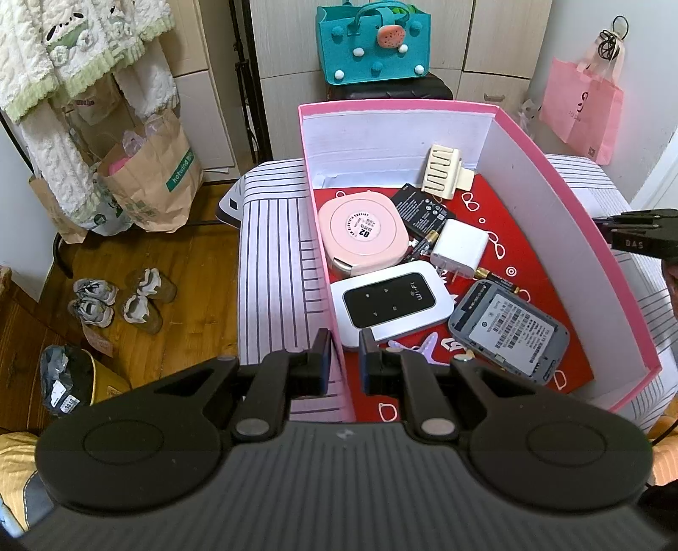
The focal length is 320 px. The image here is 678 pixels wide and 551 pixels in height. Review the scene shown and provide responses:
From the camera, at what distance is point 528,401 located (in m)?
0.061

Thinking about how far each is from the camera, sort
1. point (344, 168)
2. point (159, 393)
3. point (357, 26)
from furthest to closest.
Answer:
1. point (357, 26)
2. point (344, 168)
3. point (159, 393)

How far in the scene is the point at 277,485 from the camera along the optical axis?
0.142 feet

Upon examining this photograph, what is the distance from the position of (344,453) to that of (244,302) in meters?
0.234

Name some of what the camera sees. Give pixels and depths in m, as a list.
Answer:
- white charger (459, 248): 0.264 m
- pink box (584, 237): 0.194 m
- white wifi router (390, 301): 0.246 m
- grey battery pack (508, 332): 0.222 m
- round pink case (364, 231): 0.266 m

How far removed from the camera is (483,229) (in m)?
0.291

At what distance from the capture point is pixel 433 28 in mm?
790

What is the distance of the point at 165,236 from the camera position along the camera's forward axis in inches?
46.11

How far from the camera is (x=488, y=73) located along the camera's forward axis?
0.948 metres

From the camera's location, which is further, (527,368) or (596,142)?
(596,142)

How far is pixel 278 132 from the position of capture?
3.416 feet

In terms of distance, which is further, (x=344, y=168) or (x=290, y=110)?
(x=290, y=110)

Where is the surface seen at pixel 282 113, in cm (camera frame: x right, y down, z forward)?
(-20.7, -50.4, 97.9)

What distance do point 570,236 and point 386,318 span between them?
16.9 centimetres

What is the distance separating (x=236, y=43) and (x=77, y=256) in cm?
118.4

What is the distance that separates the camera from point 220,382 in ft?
0.235

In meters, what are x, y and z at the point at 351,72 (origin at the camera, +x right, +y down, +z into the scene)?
(0.023, -0.508, 0.738)

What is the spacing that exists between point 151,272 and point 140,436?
1.147 m
